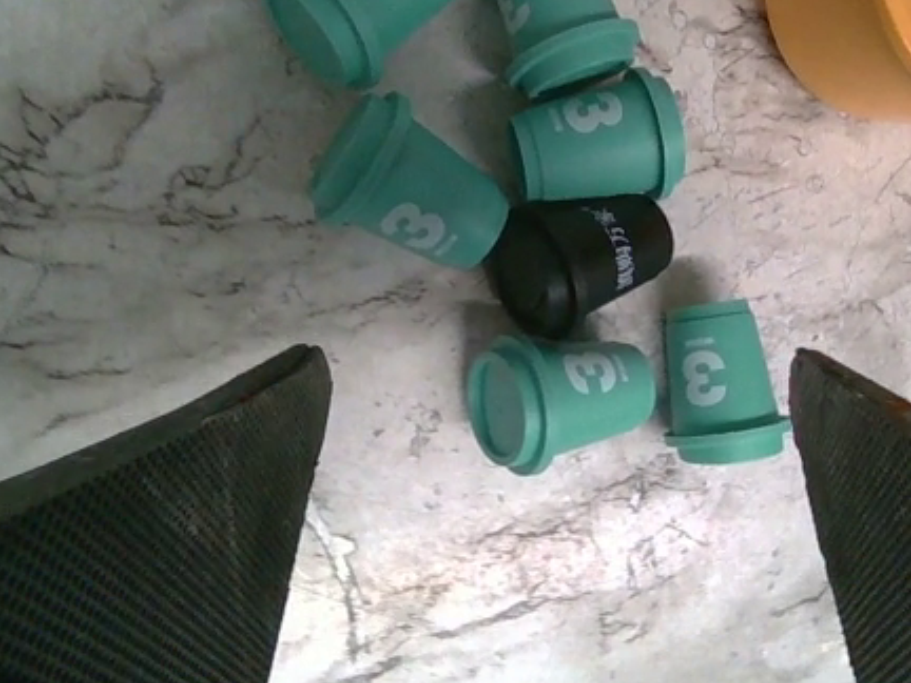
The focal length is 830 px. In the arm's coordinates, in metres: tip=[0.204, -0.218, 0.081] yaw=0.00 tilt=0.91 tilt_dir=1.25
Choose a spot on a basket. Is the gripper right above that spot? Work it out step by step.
Basket: pixel (840, 11)
Where the gripper would land: (431, 324)
Offset right in the image ≈ 0.097 m
Offset up in the image ≈ 0.083 m
Image right, in the arm's axes = (cos(yaw), sin(yaw)) = (cos(0.00), sin(0.00)) = (1.000, 0.000)
Image up, in the arm's axes = (-sin(yaw), cos(yaw)) = (0.000, 1.000)
Move = offset right × image right + offset up × image up = 0.097 × (1.000, 0.000) + 0.083 × (0.000, 1.000) = (0.097, 0.083) m
Target = tip + move = (0.204, -0.218) + (0.097, 0.083) = (0.301, -0.135) m
Length of the move = √(0.097² + 0.083²) = 0.128 m
Lined up (within 0.02 m)? 0.128 ≥ 0.02, so no
